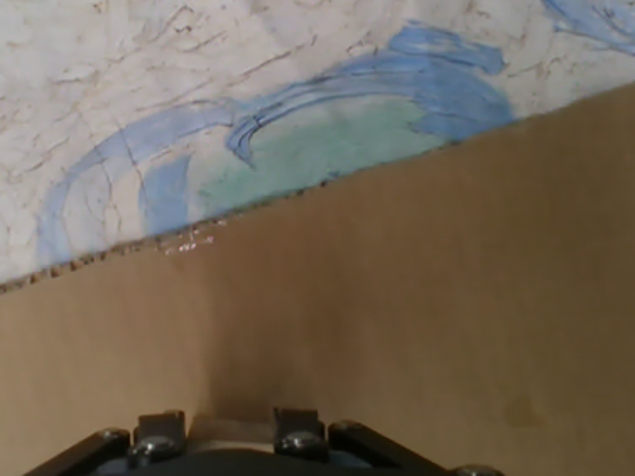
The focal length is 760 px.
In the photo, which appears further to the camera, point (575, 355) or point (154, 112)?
point (575, 355)

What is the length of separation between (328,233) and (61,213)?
100mm

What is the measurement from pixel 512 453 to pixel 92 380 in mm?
160

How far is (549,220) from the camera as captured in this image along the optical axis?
0.301 metres

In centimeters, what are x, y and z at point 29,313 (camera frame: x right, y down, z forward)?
(-10.6, 2.8, 27.3)

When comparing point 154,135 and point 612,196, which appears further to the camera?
point 612,196

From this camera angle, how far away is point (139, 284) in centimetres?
27.8

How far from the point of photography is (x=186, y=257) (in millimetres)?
281

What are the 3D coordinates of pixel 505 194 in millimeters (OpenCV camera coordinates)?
(71, -17, 299)

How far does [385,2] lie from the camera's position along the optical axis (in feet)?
0.964

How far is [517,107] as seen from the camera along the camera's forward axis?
0.303 m

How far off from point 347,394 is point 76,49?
0.537 feet

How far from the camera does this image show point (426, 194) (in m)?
0.295

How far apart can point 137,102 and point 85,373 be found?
0.338 feet

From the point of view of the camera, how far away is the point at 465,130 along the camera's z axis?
0.985 ft

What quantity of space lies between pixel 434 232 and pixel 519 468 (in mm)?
94

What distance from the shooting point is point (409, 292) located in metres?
0.293

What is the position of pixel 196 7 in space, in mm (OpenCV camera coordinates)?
(-45, -87, 283)

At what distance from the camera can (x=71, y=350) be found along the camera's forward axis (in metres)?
0.275

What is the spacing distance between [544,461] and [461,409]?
37mm

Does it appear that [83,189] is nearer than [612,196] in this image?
Yes
